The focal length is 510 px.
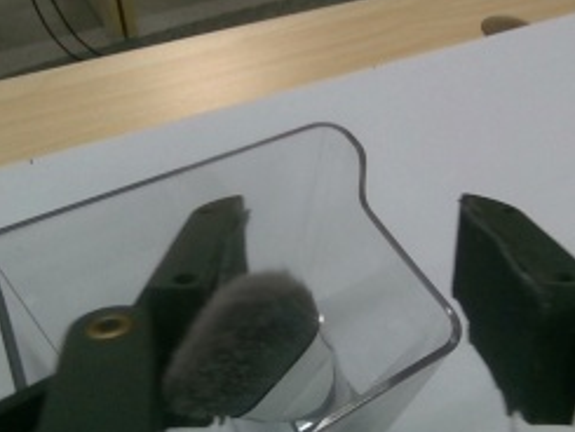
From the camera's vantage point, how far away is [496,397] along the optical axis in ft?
0.62

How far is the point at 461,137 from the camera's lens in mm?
279

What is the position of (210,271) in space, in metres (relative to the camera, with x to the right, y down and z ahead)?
(-0.011, 0.008, 0.075)

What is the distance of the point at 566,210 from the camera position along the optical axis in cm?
25.2

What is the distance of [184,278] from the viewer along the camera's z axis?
74 mm

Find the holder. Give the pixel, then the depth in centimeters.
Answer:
(357, 174), 12.8 centimeters

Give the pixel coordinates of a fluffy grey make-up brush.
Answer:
[245, 339]

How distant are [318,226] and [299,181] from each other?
0.01 meters

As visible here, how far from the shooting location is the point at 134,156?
0.25 metres

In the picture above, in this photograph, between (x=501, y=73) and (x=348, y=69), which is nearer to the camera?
(x=501, y=73)

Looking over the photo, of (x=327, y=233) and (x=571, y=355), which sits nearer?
(x=571, y=355)

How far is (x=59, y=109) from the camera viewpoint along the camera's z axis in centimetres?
30.4

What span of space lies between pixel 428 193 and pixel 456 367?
89 mm

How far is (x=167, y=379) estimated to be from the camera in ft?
0.22

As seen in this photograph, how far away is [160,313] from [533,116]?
0.943 ft

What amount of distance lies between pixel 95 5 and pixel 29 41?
20.6 cm

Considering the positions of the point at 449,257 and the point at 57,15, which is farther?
the point at 57,15

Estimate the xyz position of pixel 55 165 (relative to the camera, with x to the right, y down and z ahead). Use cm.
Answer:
(-11.0, -2.4, 24.5)

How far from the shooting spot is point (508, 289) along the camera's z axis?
79mm
